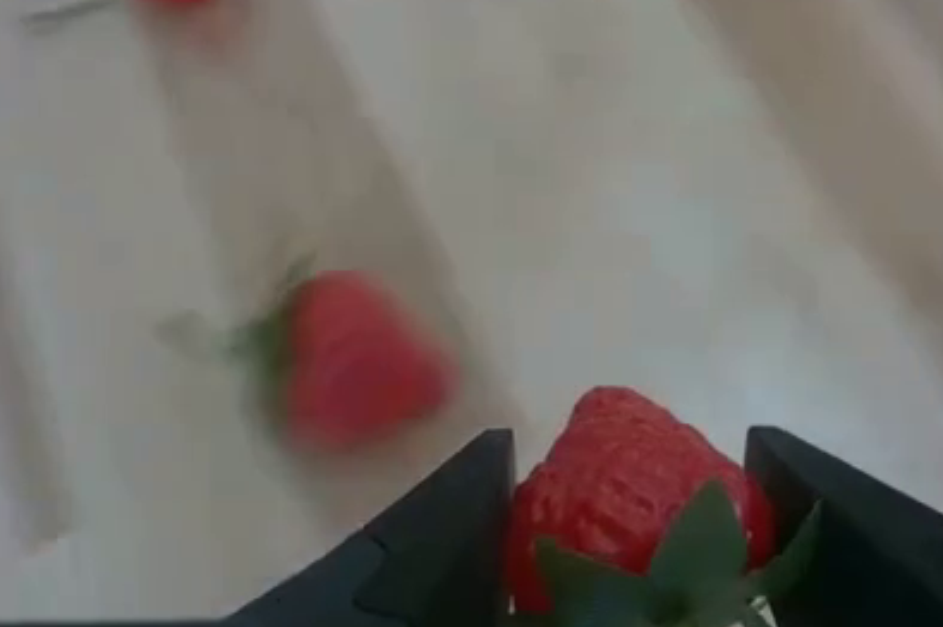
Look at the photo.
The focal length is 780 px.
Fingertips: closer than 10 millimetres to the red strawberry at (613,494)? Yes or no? no
